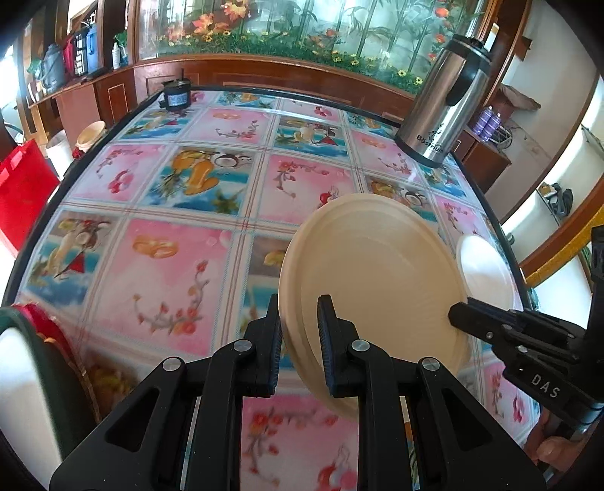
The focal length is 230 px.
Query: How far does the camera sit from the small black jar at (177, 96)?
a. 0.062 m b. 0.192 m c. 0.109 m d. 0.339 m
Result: d
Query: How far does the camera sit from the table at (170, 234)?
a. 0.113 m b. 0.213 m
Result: b
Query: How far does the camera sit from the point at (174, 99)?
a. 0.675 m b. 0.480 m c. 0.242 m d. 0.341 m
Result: d
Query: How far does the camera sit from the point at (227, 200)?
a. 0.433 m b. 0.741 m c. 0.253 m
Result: c
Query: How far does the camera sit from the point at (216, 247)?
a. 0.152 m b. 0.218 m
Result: b
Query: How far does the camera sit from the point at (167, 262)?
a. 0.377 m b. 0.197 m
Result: b
